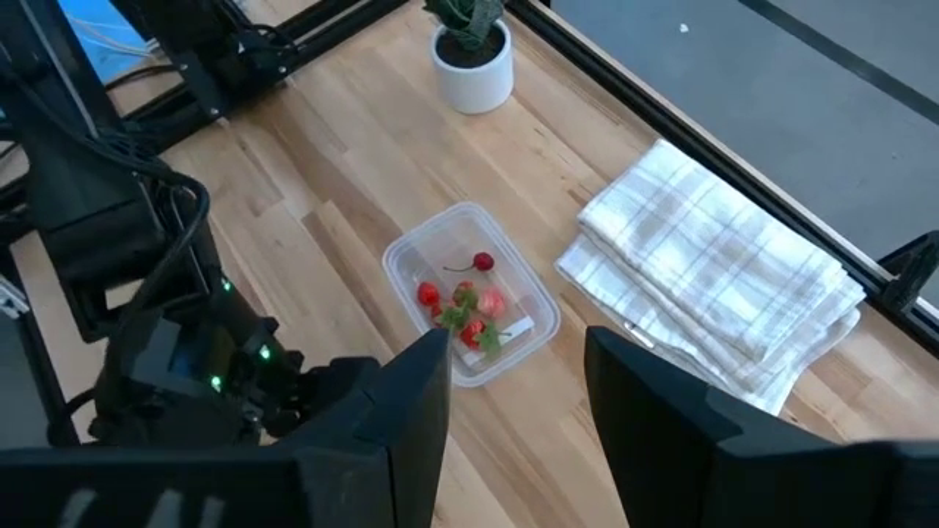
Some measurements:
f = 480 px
The strawberry at (429, 294) closer than 19 cm to the fingertips?
no

